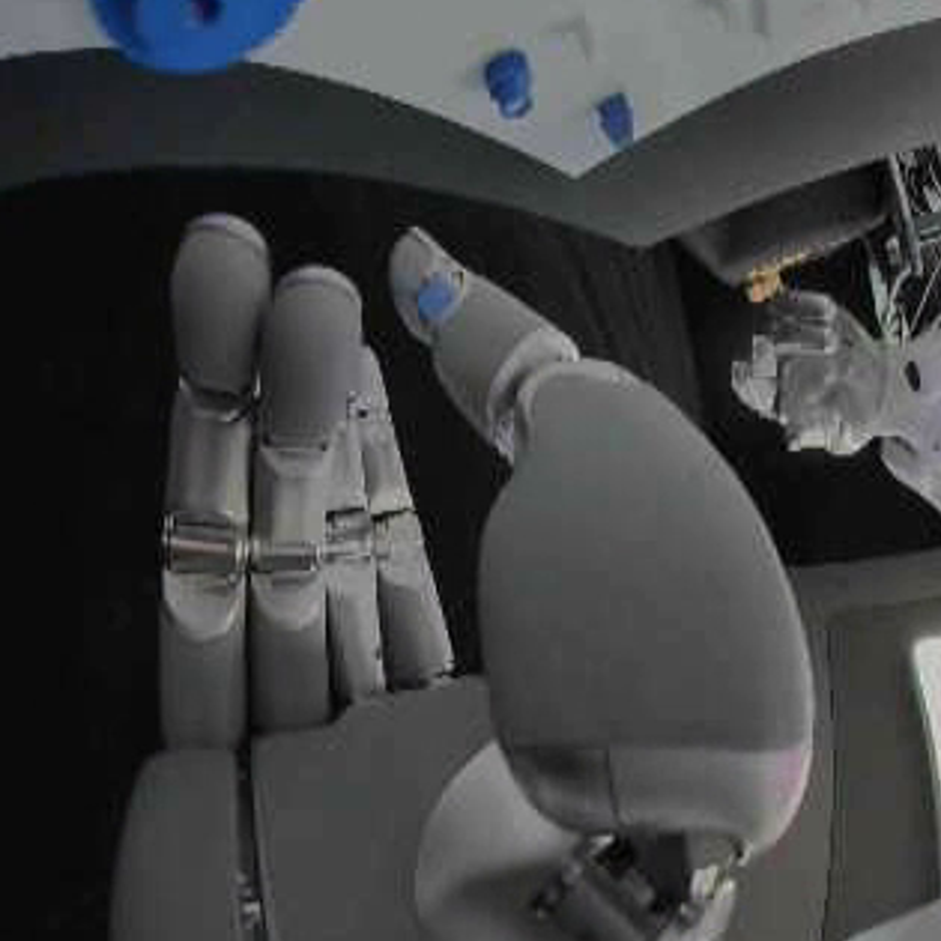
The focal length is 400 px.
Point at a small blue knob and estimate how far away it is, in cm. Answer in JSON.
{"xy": [509, 76], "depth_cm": 14.7}
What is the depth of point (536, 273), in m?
1.118
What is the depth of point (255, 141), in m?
0.158
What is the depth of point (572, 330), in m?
1.220
